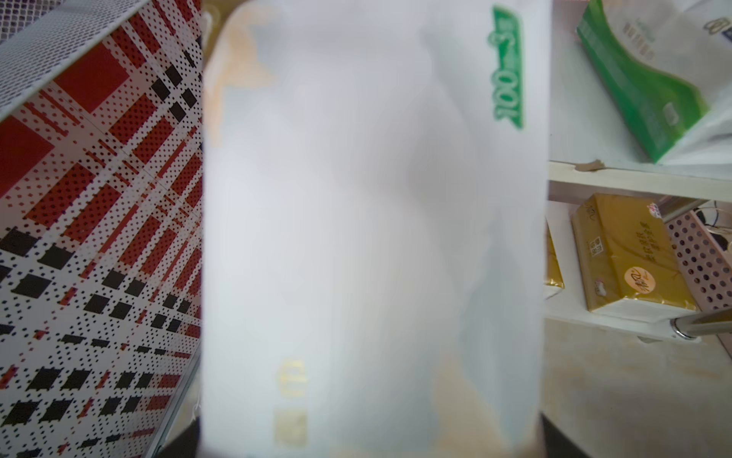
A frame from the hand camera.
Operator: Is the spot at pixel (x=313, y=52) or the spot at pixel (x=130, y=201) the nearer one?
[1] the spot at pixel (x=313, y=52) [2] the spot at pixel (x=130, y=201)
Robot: 1
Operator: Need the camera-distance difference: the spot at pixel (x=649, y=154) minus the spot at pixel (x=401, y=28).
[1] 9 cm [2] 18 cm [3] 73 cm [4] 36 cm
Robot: 1
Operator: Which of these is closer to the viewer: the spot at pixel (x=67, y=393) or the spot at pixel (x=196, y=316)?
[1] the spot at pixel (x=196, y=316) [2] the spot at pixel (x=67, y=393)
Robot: 2
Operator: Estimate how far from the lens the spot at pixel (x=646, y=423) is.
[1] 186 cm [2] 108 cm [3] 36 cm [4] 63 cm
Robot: 3
